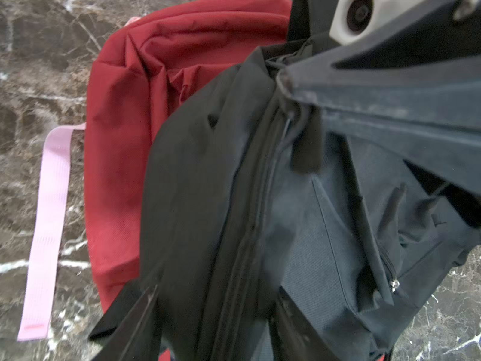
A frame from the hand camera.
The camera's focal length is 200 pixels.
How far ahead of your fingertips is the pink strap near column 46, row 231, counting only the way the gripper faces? About 11.3 cm
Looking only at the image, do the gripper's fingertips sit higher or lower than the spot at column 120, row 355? Higher
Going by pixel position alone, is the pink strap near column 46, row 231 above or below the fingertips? Above
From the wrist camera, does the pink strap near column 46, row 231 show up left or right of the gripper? Left
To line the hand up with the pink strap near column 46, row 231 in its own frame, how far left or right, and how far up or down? 18.7 cm to the left / 6.1 cm down
